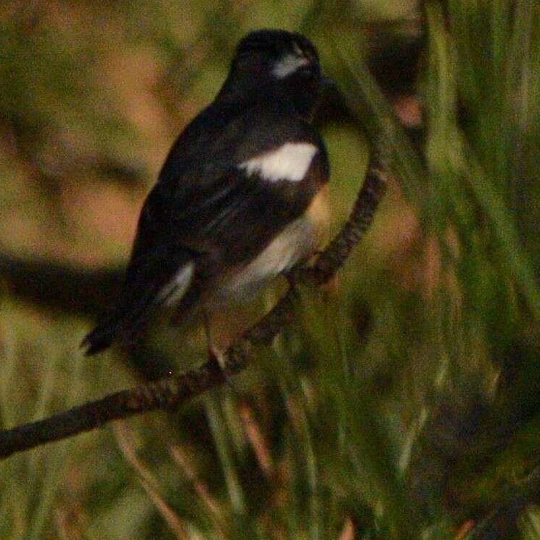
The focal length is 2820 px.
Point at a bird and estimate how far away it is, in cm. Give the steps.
Position in the image: (230, 196)
Endpoints: (133, 343), (313, 47)
Size in the image = sqrt((313 - 133)^2 + (343 - 47)^2) = 346 px
Actual size ≈ 12.1 cm
Depth = focal length * actual size / size in the image = 2820 * 12.1 / 346 = 98.6 cm
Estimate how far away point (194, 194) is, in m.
0.987
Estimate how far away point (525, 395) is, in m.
0.605
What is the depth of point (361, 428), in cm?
58.8
